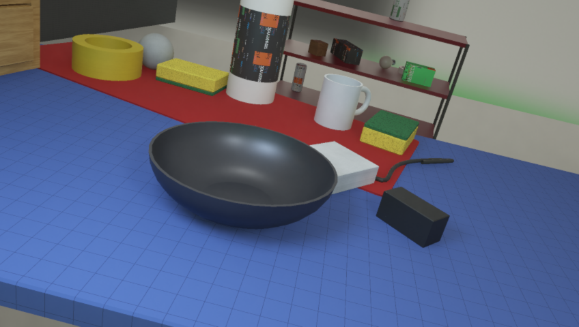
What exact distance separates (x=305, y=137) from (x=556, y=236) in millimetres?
366

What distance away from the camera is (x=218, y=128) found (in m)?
0.58

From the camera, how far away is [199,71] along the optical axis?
84.7cm

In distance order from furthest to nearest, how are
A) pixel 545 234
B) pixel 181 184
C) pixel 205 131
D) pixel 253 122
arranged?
1. pixel 253 122
2. pixel 545 234
3. pixel 205 131
4. pixel 181 184

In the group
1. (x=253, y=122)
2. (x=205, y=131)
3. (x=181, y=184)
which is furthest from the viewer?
(x=253, y=122)

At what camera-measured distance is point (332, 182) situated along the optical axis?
50.6 cm

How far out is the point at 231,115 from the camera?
0.77 meters

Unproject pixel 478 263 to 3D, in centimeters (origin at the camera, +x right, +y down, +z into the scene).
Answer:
(20.2, 10.7, 51.6)

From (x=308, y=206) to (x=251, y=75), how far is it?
42.8 cm

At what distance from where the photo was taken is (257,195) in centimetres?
54.2

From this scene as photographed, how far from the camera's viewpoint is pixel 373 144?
771 mm

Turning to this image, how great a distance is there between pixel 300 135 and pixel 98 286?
43.4cm

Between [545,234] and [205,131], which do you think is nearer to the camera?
[205,131]

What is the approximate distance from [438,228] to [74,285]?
1.185ft

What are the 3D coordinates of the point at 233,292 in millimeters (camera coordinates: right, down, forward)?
(-45, 105, 393)

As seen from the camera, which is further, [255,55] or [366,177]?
[255,55]

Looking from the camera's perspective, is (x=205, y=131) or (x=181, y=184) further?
(x=205, y=131)

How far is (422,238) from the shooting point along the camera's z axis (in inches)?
20.39

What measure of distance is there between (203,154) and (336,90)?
301mm

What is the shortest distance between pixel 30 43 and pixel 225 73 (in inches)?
12.33

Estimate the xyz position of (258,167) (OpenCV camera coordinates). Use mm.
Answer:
(-38, 5, 583)

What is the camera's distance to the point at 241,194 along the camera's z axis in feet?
1.76

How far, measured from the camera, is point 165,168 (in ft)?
1.67
